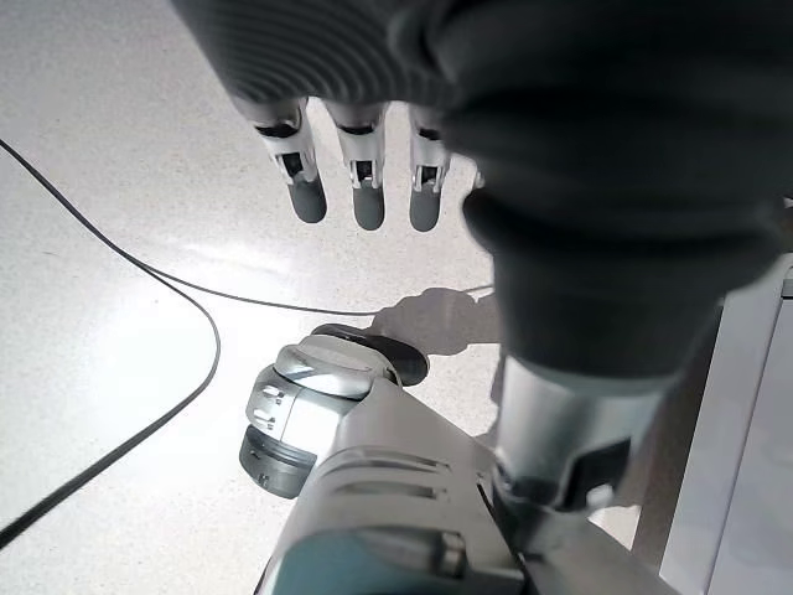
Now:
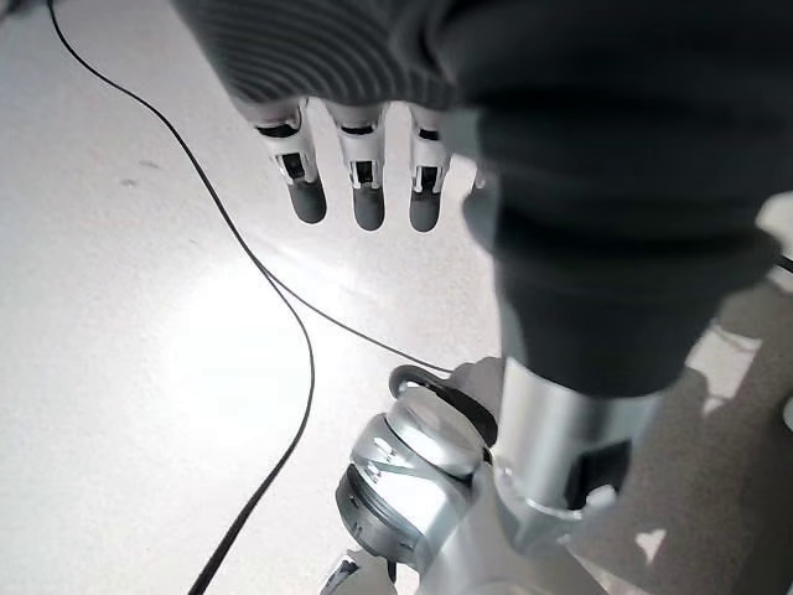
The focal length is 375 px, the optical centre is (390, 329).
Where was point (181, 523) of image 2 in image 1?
[136, 549]
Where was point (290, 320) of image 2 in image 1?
[186, 306]
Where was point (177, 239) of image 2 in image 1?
[32, 256]
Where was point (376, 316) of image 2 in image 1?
[279, 284]
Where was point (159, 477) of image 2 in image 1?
[96, 512]
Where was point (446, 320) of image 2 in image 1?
[350, 269]
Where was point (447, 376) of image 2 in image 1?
[366, 323]
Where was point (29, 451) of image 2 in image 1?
out of view
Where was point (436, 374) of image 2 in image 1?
[355, 325]
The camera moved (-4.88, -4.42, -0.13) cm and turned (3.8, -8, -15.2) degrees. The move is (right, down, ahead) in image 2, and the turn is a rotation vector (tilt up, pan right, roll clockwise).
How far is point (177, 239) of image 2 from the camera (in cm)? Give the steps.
In image 1: (32, 256)
Lens distortion: small
With the camera's turn undone = (32, 256) rotated by (-3.8, 8, 15.2) degrees = (149, 214)
Shift in x = 149 - 177 = -28 px
Pixels from centre = 149 - 390 = -241 px
Depth = (focal length * move right - pixels from centre * move ahead) / shift = (375 * (-4.88) - (-241) * (-0.13)) / (-28) = (-1830 - 31.33) / (-28) = -1861.33 / (-28) = 66.5 cm
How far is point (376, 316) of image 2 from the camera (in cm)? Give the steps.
In image 1: (279, 284)
Lens distortion: small
With the camera's turn undone = (279, 284) rotated by (-3.8, 8, 15.2) degrees = (346, 290)
Shift in x = 346 - 376 = -30 px
Pixels from centre = 346 - 390 = -44 px
Depth = (focal length * move right - pixels from centre * move ahead) / shift = (375 * (-4.88) - (-44) * (-0.13)) / (-30) = (-1830 - 5.72) / (-30) = -1835.72 / (-30) = 61.2 cm
